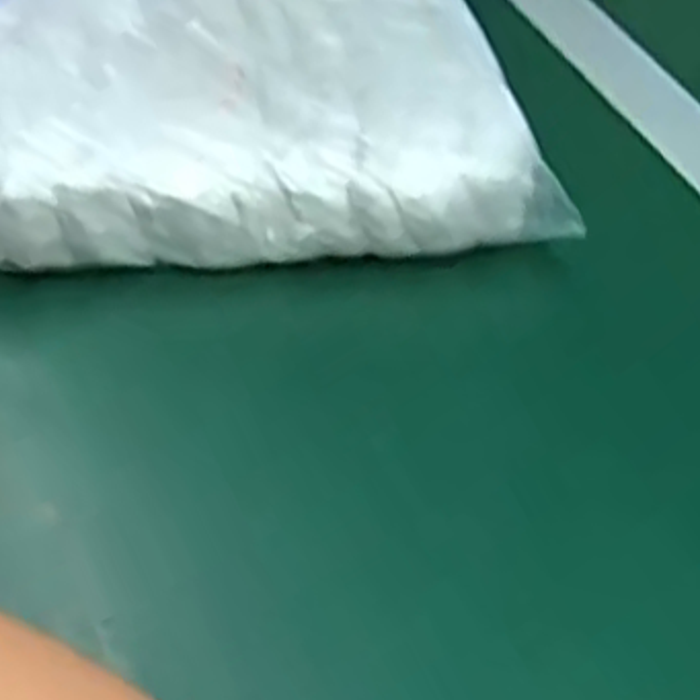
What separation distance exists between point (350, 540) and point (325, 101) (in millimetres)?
169

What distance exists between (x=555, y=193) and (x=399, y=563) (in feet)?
0.504

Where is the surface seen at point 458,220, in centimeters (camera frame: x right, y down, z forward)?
(4.1, -4.8, 46.6)

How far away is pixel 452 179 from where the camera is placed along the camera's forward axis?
45.8 centimetres

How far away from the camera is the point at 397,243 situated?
0.468 metres

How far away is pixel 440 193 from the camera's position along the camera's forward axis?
0.459m

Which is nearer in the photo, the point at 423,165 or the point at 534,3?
the point at 423,165

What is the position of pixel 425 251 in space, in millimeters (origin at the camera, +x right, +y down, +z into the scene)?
(29, -38, 472)

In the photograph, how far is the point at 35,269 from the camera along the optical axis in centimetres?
44.4

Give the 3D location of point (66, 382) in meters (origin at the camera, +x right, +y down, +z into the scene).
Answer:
(-0.108, 0.012, 0.456)

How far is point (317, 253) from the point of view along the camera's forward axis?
0.464 meters

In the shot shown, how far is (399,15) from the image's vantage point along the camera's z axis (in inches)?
20.32

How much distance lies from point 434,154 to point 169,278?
11.0 cm

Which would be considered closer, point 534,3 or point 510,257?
point 510,257

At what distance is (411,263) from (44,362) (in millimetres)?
146

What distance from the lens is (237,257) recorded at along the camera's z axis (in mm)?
461

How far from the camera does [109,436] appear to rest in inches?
18.59

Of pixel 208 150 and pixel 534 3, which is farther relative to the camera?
pixel 534 3

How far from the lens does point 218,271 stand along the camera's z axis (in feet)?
1.537

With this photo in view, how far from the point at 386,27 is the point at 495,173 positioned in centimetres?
8.7

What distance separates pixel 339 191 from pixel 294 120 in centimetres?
3.6
